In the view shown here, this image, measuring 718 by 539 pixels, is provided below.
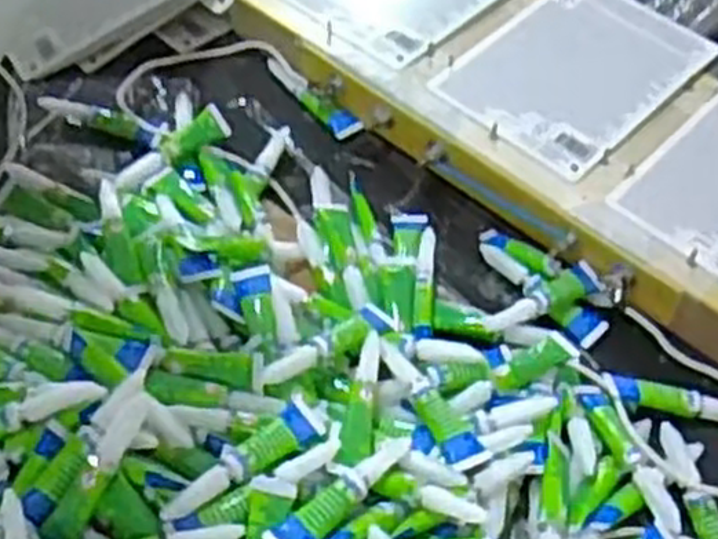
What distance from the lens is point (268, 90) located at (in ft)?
2.217

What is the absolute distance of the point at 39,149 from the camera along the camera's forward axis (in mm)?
619

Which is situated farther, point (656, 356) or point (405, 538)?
point (656, 356)

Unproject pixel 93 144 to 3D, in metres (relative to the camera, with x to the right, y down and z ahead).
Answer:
(-0.165, -0.078, 0.632)

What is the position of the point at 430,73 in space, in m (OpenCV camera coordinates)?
(0.045, -0.122, 0.632)

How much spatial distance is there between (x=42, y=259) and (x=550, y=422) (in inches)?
10.93

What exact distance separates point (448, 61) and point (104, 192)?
0.229 m

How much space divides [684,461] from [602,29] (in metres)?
0.299

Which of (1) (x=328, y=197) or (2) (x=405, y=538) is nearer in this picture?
(2) (x=405, y=538)

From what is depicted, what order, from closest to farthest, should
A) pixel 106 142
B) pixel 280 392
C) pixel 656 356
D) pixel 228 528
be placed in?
pixel 228 528 < pixel 280 392 < pixel 656 356 < pixel 106 142

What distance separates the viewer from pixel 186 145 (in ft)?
2.004

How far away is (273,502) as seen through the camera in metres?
0.435

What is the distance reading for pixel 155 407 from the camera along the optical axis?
465 millimetres

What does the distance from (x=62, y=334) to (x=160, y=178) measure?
0.134 meters

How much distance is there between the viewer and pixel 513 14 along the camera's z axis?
0.670 metres

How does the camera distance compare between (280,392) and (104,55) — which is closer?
(280,392)

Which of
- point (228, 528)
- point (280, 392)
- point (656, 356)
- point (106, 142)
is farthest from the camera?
point (106, 142)

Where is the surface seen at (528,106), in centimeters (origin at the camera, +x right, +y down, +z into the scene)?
(10.3, -9.9, 61.6)

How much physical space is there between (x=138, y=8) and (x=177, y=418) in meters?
0.327

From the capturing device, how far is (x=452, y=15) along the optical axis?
0.668m

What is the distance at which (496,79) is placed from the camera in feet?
2.063

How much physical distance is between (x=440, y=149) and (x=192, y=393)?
0.737 ft

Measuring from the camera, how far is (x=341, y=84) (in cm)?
63.9
